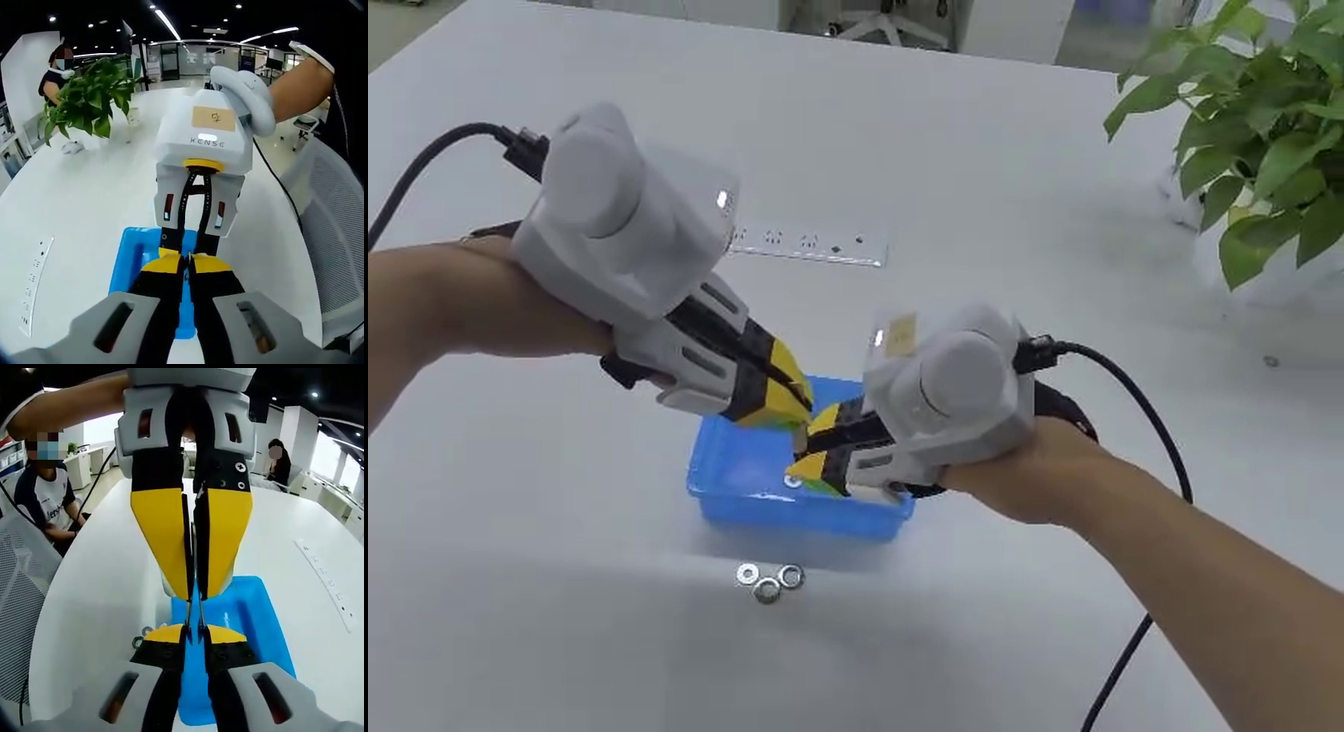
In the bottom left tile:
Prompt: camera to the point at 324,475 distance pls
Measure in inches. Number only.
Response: 115.2

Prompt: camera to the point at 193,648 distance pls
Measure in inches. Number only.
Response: 6.7

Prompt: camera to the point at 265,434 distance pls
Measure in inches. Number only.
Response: 111.2

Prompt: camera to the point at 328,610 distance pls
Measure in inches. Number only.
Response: 7.9

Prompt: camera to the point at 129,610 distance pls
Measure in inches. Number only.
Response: 8.3

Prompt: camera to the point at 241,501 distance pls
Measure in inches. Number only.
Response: 2.5

